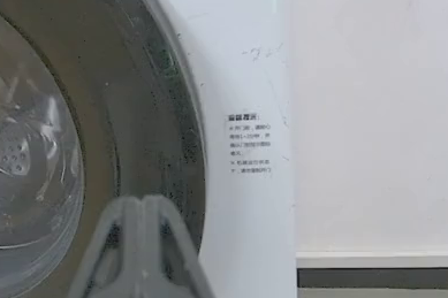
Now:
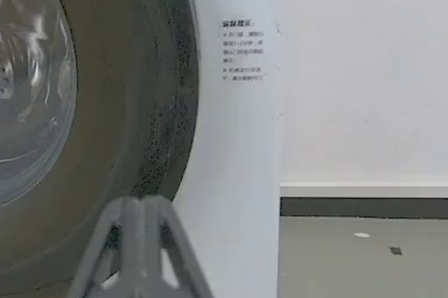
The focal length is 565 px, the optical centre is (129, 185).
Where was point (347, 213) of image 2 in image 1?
[374, 284]
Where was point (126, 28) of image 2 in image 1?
[131, 125]
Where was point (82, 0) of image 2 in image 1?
[87, 98]
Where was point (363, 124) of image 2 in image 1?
[385, 194]
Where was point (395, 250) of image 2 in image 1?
out of view
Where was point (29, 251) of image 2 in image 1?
out of view
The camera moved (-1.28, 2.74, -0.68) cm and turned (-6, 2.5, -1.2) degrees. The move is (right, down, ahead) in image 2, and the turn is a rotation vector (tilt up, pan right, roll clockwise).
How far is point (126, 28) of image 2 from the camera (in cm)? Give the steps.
Same point in image 1: (131, 125)
Lens distortion: small
Corrected for the turn = (131, 125) rotated by (6, -2.5, 1.2) degrees = (108, 64)
Shift in y = 64 - 28 = 36 px
Pixels from centre = 64 - 185 = -121 px
Depth = (focal length * move down - pixels from centre * move ahead) / shift = (565 * 2.74 - (-121) * (-0.68)) / 36 = (1548.1 - 82.28) / 36 = 1465.82 / 36 = 40.7 cm
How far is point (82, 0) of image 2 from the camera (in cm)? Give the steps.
Same point in image 1: (87, 98)
Lens distortion: small
Corrected for the turn = (87, 98) rotated by (6, -2.5, 1.2) degrees = (63, 35)
Shift in y = 35 - 0 = 35 px
Pixels from centre = 35 - 185 = -150 px
Depth = (focal length * move down - pixels from centre * move ahead) / shift = (565 * 2.74 - (-150) * (-0.68)) / 35 = (1548.1 - 102) / 35 = 1446.1 / 35 = 41.3 cm
